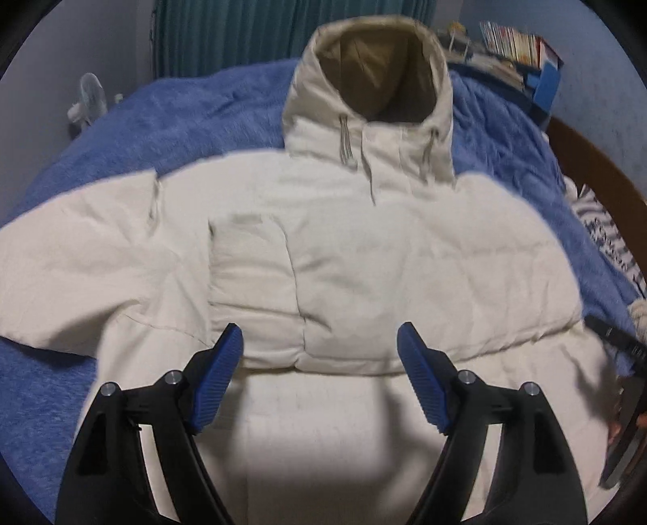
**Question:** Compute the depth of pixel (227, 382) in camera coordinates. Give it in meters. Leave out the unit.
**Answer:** 0.091

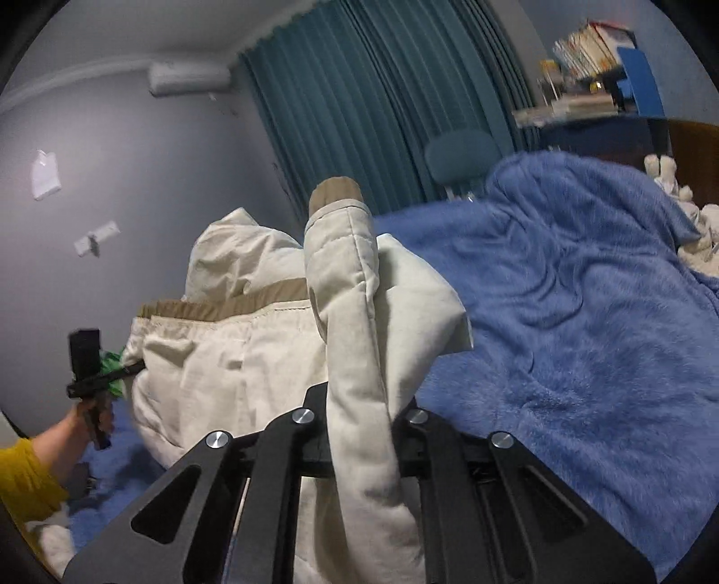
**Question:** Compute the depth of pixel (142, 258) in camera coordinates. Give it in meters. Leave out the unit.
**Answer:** 1.299

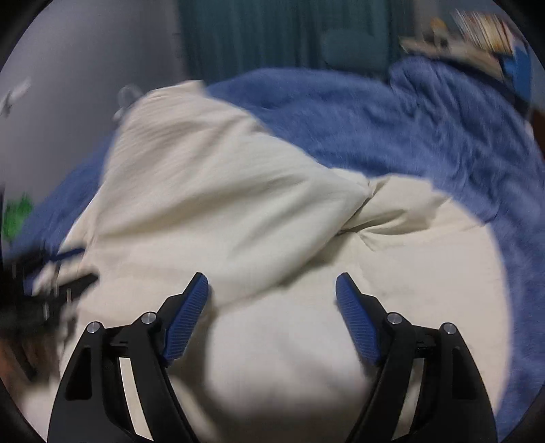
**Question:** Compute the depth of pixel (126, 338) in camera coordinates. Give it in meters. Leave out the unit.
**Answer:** 0.061

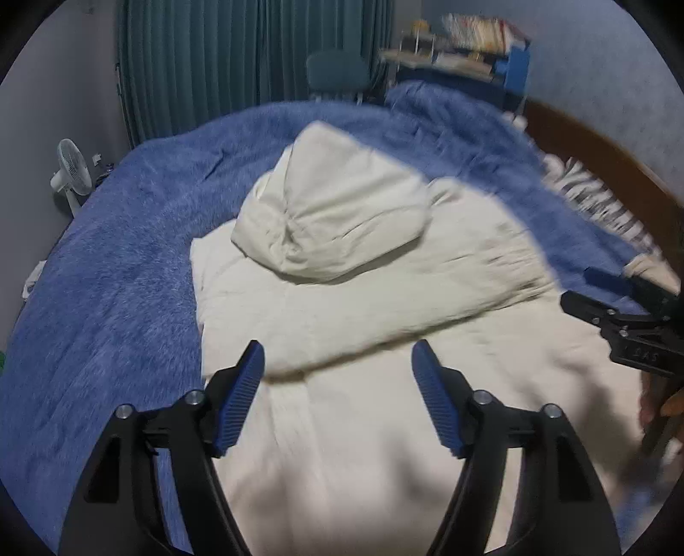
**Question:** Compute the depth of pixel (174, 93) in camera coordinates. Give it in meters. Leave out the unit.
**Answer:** 1.278

